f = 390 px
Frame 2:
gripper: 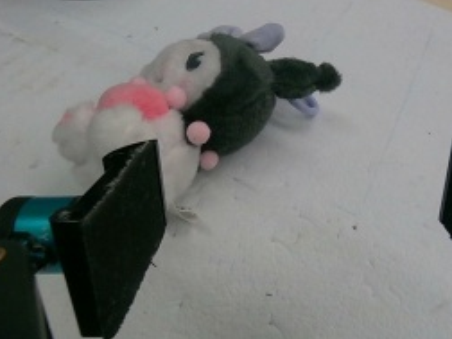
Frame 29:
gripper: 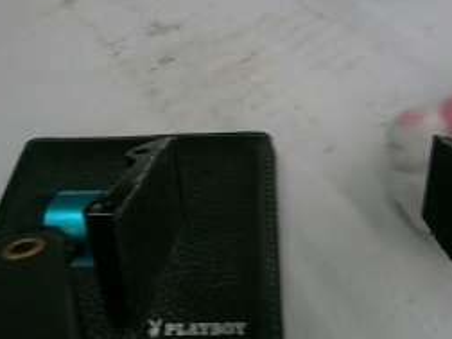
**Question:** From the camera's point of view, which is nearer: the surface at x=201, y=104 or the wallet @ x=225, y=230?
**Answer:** The wallet @ x=225, y=230 is nearer the lens.

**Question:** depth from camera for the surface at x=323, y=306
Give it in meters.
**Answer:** It's 0.141 m away.

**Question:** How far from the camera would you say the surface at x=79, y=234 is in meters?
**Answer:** It's roughly 0.080 m from the lens.

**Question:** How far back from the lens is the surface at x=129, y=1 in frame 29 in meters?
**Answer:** It's roughly 0.272 m from the lens.

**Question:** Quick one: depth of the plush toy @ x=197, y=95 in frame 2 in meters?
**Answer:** The plush toy @ x=197, y=95 in frame 2 sits about 0.171 m away.

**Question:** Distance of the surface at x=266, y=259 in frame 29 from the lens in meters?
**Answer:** The depth is 0.145 m.

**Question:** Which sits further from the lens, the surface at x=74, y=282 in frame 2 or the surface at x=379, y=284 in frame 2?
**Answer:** The surface at x=379, y=284 in frame 2 is the farther one.

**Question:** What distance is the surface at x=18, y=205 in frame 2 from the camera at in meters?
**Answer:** I'd estimate 0.089 m.

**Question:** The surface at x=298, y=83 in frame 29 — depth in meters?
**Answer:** Somewhere near 0.209 m.

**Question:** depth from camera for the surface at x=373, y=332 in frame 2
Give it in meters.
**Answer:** Estimated at 0.154 m.

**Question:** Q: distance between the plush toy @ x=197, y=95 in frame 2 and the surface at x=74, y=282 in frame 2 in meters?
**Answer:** Just about 0.111 m.

